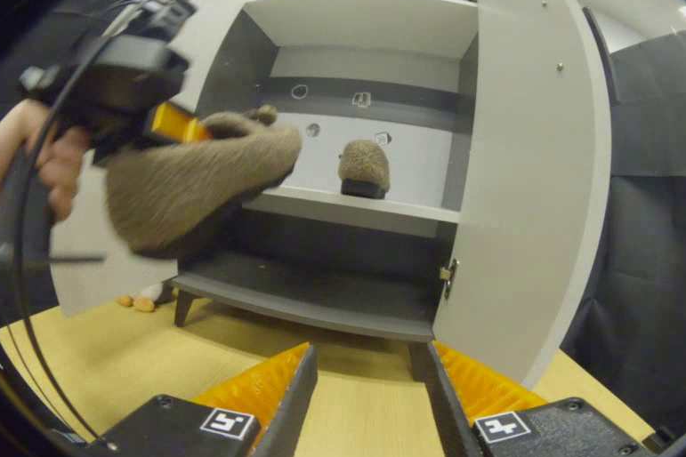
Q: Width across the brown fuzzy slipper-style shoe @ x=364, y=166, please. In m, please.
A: 0.067 meters
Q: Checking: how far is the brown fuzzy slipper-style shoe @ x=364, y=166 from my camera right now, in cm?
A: 36.0 centimeters
